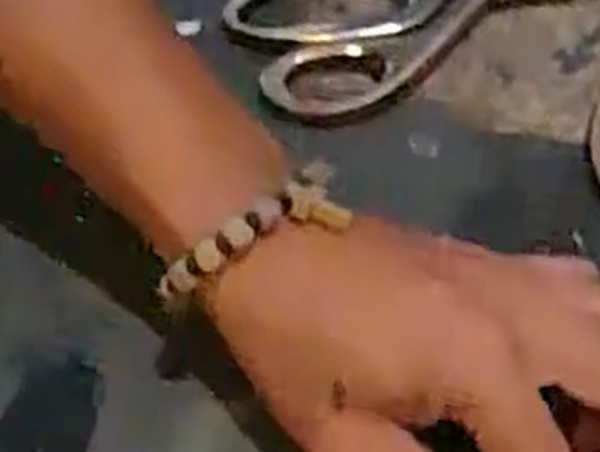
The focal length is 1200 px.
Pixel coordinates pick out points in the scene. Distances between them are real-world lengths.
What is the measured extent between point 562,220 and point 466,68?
7.5 cm

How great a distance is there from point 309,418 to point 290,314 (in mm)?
30

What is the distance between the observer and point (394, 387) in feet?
1.098

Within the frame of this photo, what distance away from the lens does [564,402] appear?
0.338 meters

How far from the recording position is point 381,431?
0.340m

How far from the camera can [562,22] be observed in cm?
46.7

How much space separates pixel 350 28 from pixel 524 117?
74mm

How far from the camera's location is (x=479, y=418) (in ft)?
1.092

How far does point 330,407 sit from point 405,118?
0.144m

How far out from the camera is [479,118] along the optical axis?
1.481ft

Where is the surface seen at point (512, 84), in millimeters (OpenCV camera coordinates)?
(81, -54, 456)

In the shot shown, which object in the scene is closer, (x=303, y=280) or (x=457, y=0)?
(x=303, y=280)

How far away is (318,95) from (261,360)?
135mm

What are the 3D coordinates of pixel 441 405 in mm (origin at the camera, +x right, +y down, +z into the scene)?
(40, 50, 334)

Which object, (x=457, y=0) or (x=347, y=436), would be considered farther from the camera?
(x=457, y=0)

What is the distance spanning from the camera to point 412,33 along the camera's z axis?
454 mm

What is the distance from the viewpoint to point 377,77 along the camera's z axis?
447mm

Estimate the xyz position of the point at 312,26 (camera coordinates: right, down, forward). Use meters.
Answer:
(0.005, -0.075, 0.455)

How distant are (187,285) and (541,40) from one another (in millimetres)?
191

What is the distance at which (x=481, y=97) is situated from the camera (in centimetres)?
45.6
